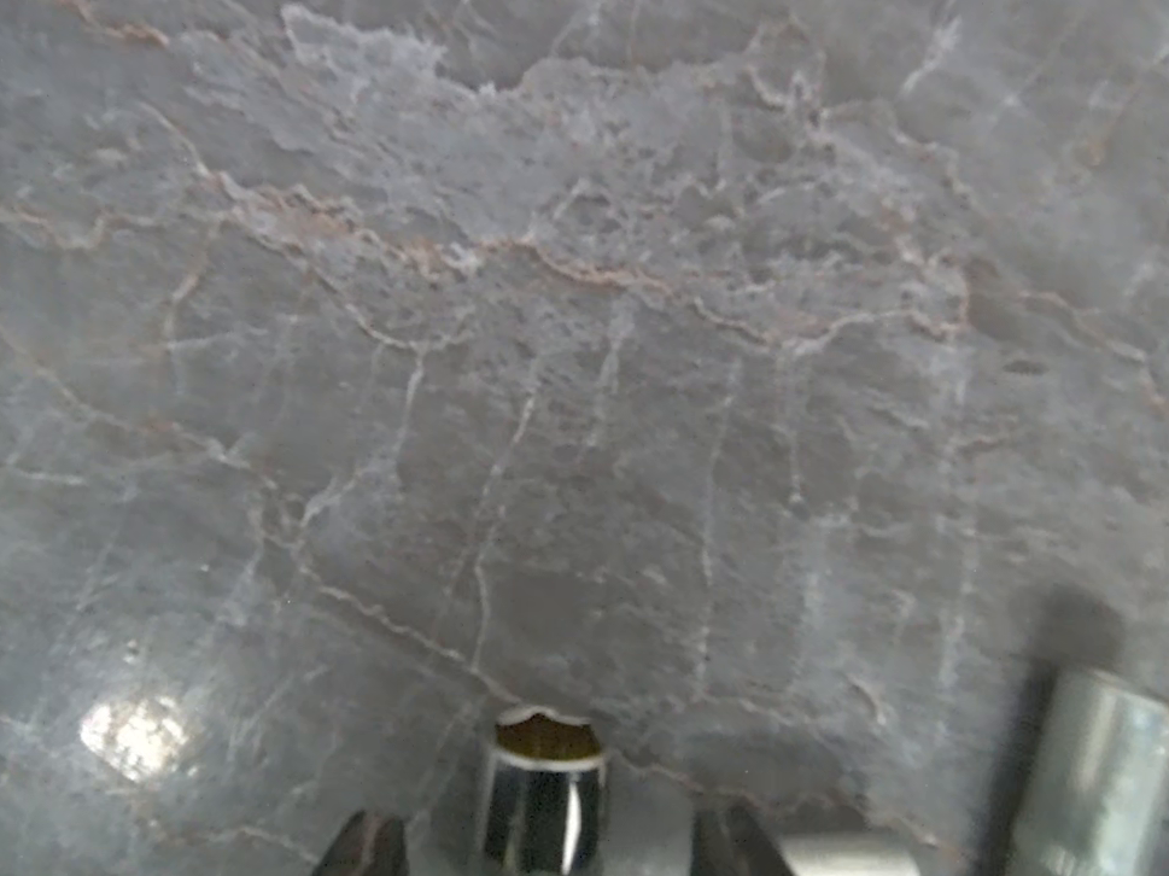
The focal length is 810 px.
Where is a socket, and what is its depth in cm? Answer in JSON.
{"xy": [538, 874], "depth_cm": 9.2}
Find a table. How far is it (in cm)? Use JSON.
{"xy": [526, 156], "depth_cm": 10.5}
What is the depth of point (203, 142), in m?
0.101
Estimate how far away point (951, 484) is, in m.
0.112
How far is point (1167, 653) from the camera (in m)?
0.116
